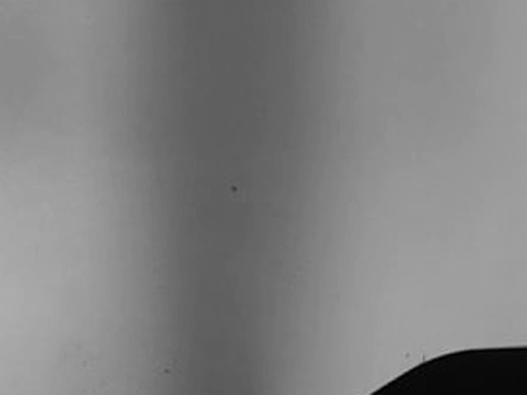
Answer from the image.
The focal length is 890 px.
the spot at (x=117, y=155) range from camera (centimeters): 28.1
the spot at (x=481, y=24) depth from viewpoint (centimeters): 28.2
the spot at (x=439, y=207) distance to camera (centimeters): 29.8
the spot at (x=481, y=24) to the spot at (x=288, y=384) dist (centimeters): 13.6
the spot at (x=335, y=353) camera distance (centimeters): 31.0
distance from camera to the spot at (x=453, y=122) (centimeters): 29.0
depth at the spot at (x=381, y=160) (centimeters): 29.2
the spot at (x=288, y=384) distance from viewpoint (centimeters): 31.1
